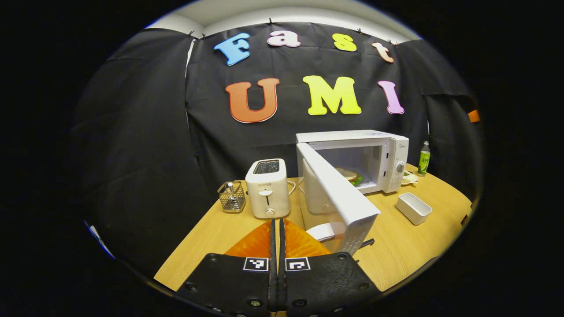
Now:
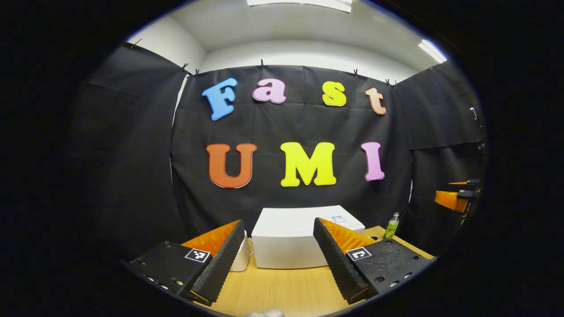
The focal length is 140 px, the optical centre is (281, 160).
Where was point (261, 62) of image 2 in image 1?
[269, 20]
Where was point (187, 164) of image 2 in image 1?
[205, 108]
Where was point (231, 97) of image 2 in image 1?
[246, 46]
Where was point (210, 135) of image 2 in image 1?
[228, 78]
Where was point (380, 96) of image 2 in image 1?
[386, 49]
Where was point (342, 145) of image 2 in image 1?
[360, 81]
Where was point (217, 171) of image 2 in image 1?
[239, 107]
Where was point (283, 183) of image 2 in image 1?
[310, 111]
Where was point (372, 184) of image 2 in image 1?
[394, 118]
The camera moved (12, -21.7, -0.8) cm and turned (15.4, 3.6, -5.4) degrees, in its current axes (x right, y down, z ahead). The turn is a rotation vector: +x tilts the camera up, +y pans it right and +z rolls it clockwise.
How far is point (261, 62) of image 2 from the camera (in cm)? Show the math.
Same point in image 1: (269, 20)
Lens distortion: too large to triangulate
Depth ≈ 80.1 cm
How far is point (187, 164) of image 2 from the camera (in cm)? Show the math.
Same point in image 1: (205, 108)
Lens distortion: too large to triangulate
Depth ≈ 70.8 cm
